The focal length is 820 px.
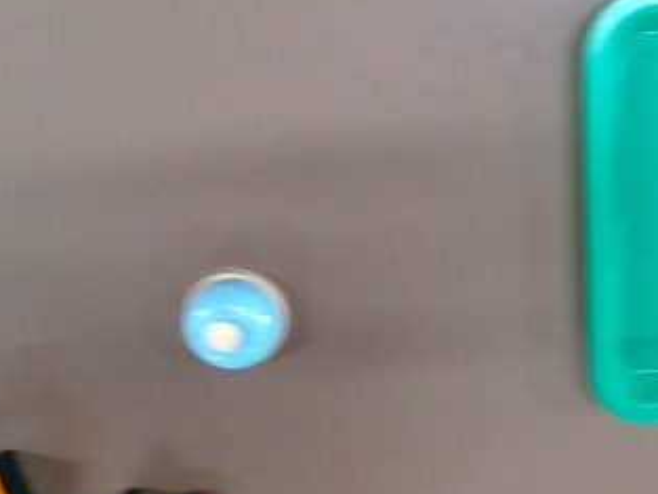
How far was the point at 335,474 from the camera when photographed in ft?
1.878

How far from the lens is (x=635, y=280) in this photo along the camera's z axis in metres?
0.504

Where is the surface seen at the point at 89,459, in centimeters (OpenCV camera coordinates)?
(-17.2, 15.4, 59.9)

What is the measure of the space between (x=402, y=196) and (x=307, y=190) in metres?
0.059

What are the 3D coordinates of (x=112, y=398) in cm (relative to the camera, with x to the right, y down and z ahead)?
(-15.0, 10.7, 58.3)

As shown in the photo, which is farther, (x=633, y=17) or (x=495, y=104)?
(x=495, y=104)

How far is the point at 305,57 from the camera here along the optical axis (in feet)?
1.665

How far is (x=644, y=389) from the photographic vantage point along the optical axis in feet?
1.665

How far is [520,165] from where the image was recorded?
501 mm

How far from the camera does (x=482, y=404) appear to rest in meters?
0.543

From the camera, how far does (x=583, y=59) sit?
481mm

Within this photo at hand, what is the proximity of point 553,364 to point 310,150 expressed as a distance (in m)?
0.211

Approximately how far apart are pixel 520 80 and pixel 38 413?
39.9 cm

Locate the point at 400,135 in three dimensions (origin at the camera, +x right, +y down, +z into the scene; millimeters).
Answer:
(45, -67, 509)

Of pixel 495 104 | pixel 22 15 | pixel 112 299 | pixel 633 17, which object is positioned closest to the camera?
pixel 633 17

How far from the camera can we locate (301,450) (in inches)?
22.53

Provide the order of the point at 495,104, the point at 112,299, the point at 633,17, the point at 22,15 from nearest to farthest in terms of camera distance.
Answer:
the point at 633,17 → the point at 495,104 → the point at 22,15 → the point at 112,299

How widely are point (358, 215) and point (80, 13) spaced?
0.200 metres

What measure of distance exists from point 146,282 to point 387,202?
6.67 inches

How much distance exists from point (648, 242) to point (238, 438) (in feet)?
1.016

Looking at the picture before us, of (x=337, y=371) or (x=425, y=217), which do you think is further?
(x=337, y=371)

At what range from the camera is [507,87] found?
49.2 centimetres

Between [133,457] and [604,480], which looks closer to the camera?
[604,480]
